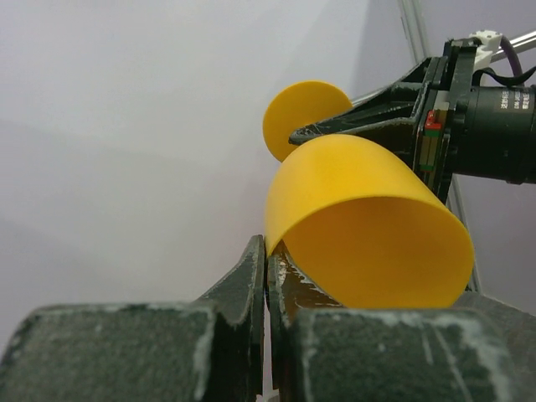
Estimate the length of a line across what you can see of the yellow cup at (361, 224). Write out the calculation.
Real span ≈ 9.5 cm
Endpoints: (279, 169), (461, 291)
Span in the image = √((461 − 279)² + (291 − 169)²) = 219 px
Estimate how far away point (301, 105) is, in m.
0.24
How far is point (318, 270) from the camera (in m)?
0.18
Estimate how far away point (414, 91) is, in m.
0.21
